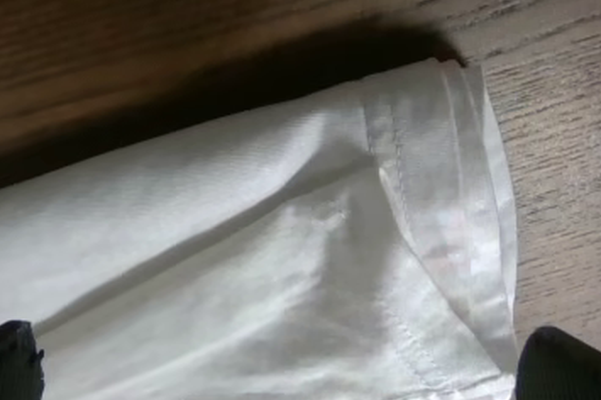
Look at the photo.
Query: Gripper pointing at the stitched hem at pixel [446, 238] with under 0.03 m of offset from its axis?
Result: No
Query: What advance is still needed to bring the fingertips level with the stitched hem at pixel [446, 238] (m)? Number only.
Result: 0.045
